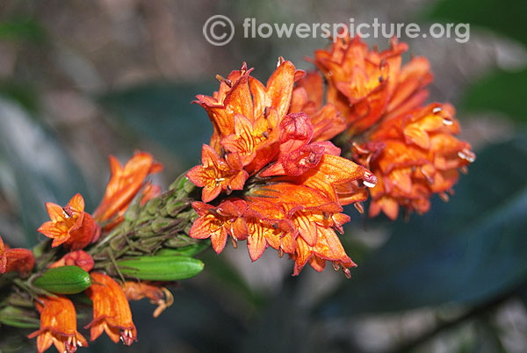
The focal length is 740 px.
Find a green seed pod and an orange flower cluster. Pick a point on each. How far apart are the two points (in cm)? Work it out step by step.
Green seed pod: at (161, 268), depth ~ 19.0 cm
Orange flower cluster: at (275, 170), depth ~ 19.0 cm
Gap in the image plane ~ 3.9 cm
Depth gap = 19.0 - 19.0 = 0.0 cm
Straight-line distance = sqrt(gap in the image plane**2 + depth gap**2) = sqrt(3.9**2 + 0.0**2) = 3.9 cm
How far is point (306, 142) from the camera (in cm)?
18.8
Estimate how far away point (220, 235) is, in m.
0.186
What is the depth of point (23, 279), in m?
0.201
